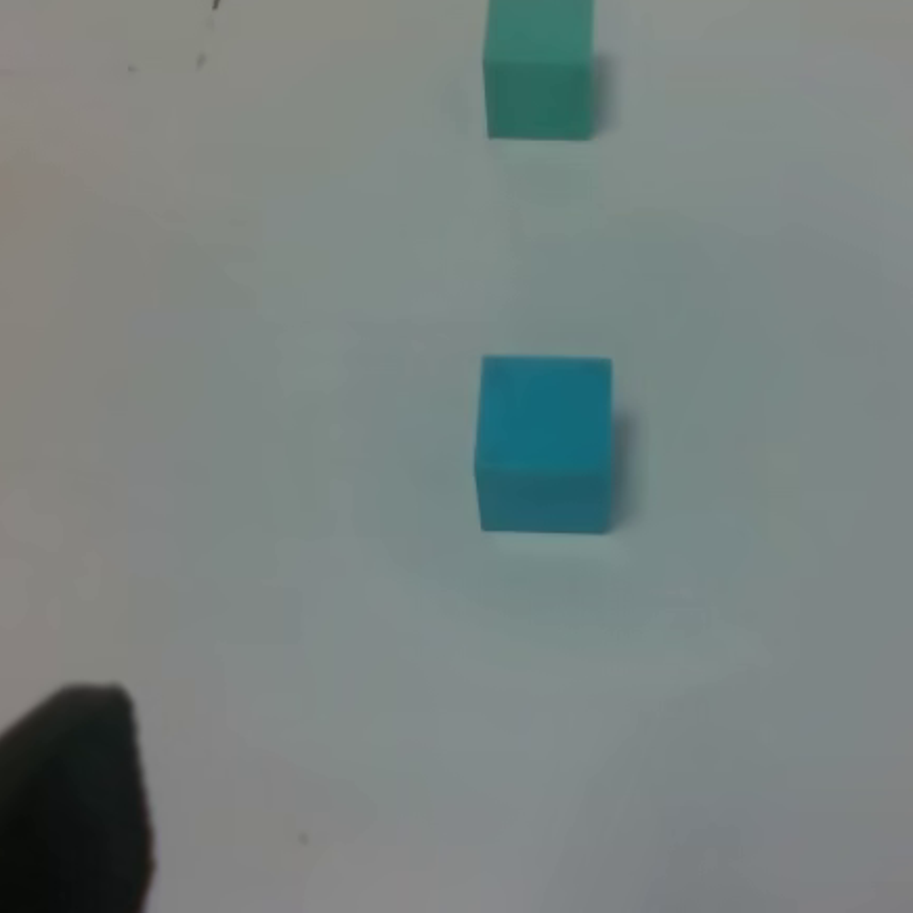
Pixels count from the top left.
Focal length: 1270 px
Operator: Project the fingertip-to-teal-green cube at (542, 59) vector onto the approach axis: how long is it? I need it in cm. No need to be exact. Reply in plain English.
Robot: Looks like 39cm.
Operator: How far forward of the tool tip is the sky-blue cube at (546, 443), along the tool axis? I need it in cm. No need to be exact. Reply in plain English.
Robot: It's 24cm.
